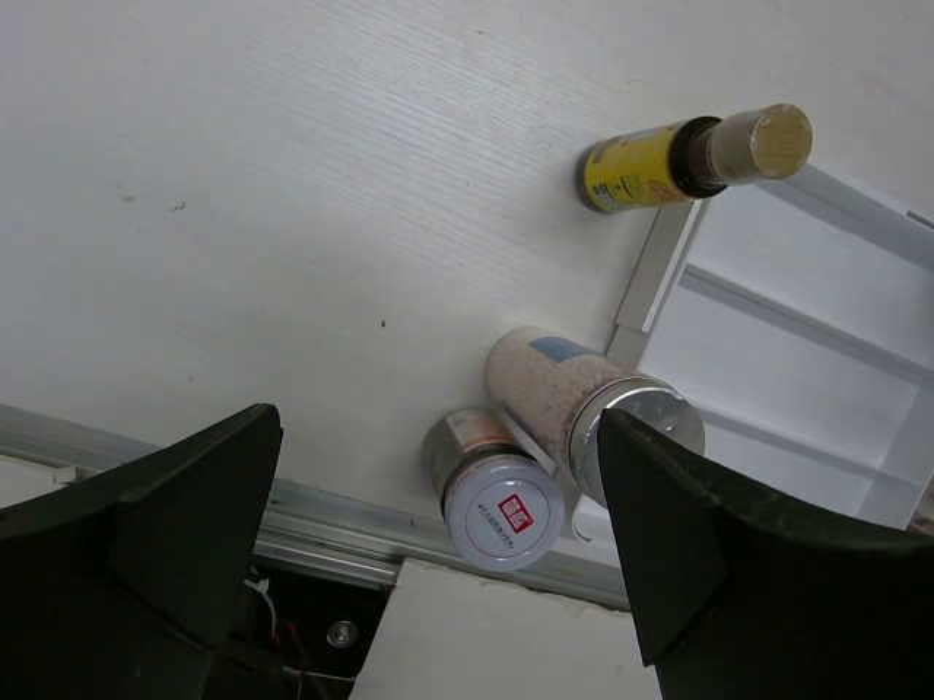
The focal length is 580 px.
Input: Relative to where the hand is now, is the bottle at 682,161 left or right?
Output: right
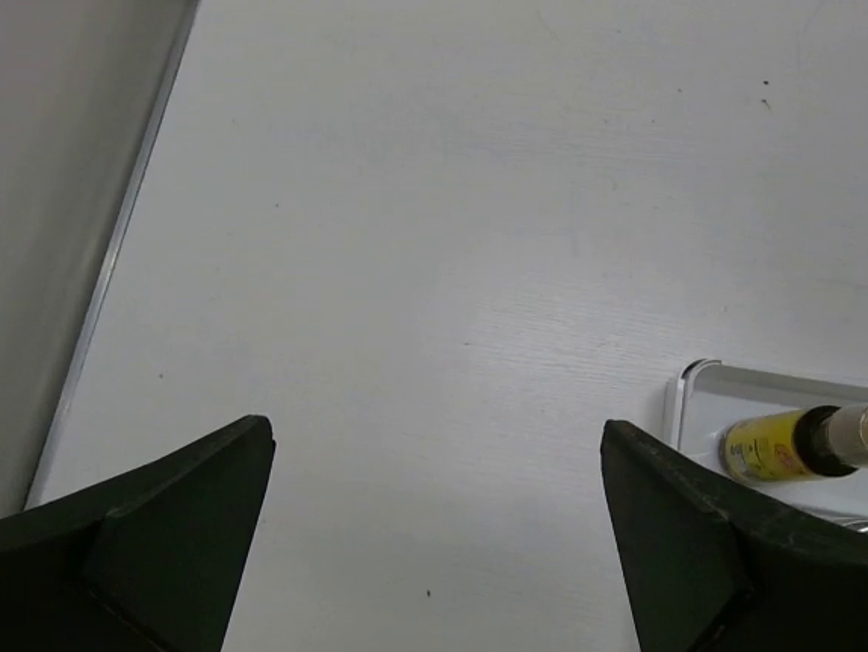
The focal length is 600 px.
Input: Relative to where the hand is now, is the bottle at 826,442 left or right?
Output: right
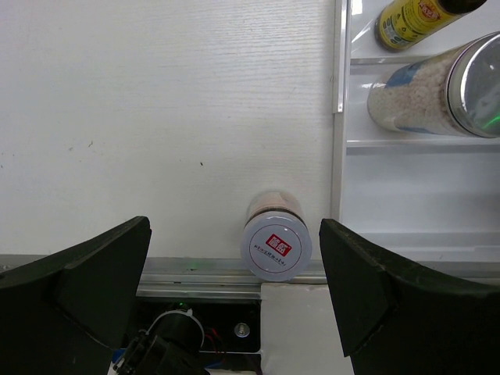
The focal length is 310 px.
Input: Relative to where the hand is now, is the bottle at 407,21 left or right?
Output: right
